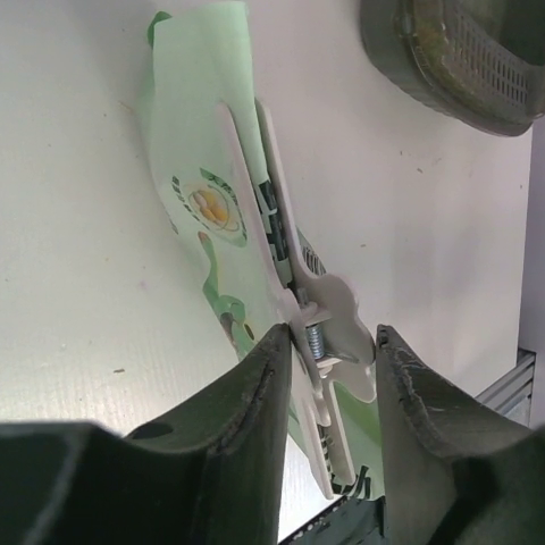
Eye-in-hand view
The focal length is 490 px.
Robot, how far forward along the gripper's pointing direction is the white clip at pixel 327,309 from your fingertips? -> About 0.5 cm.
